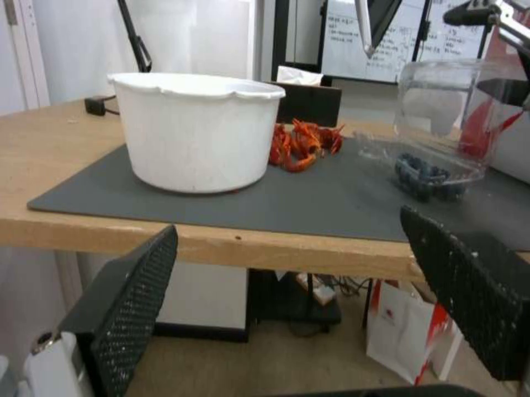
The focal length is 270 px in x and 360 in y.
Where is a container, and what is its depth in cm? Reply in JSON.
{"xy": [197, 130], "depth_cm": 28.4}
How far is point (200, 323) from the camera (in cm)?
116.7
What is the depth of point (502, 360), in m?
0.069
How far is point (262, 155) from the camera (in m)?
0.351
